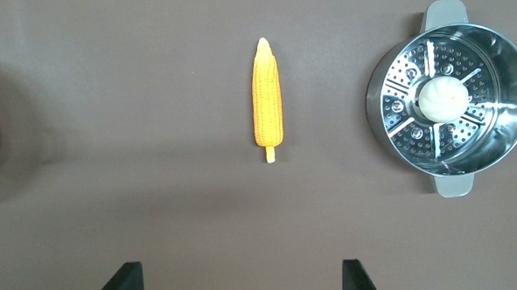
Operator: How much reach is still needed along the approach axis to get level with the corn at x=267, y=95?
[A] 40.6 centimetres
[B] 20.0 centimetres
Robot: [A] 40.6 centimetres
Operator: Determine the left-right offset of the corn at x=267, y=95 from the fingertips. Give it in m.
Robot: 0.016 metres right.
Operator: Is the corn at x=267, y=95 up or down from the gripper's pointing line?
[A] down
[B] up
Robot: [B] up
